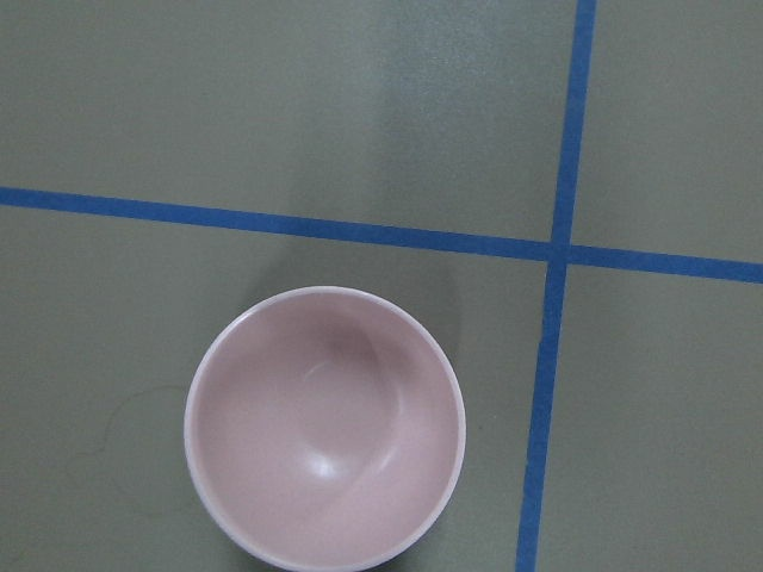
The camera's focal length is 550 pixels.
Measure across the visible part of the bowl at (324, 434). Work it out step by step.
Physical span ≈ 12.2 cm
Edge pixels: (185, 429), (464, 429)
Span in pixels = 464 − 185 = 279 px
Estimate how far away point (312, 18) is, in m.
0.30
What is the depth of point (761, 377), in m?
0.28
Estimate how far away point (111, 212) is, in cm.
30.6
